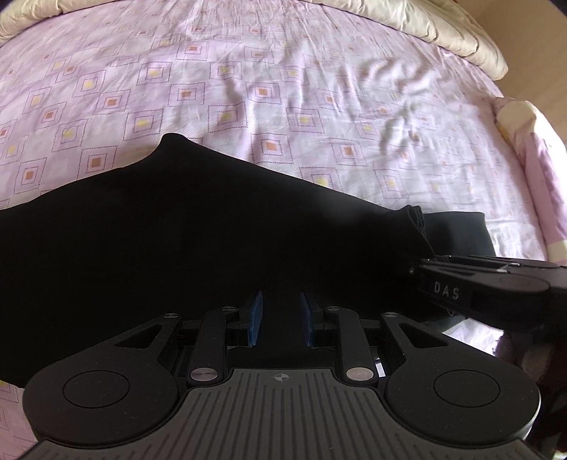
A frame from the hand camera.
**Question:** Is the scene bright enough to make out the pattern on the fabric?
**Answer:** Yes, the scene is well lit and the printed squares are easy to see.

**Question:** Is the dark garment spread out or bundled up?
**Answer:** mostly spread out

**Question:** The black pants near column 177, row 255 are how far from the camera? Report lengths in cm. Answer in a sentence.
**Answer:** From where the picture was taken, the black pants near column 177, row 255 are about 17.9 centimetres away.

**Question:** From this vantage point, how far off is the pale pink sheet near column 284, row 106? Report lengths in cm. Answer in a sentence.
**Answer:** From the lens, the pale pink sheet near column 284, row 106 is about 26.1 centimetres away.

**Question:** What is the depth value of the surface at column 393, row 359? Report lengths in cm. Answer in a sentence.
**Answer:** The surface at column 393, row 359 has a depth from the camera of 7.2 centimetres.

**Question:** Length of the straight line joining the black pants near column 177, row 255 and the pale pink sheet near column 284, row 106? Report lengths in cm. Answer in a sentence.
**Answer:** The straight-line distance between the black pants near column 177, row 255 and the pale pink sheet near column 284, row 106 is 19.1 centimetres.

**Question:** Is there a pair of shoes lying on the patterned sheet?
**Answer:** No, there are no shoes on the sheet.

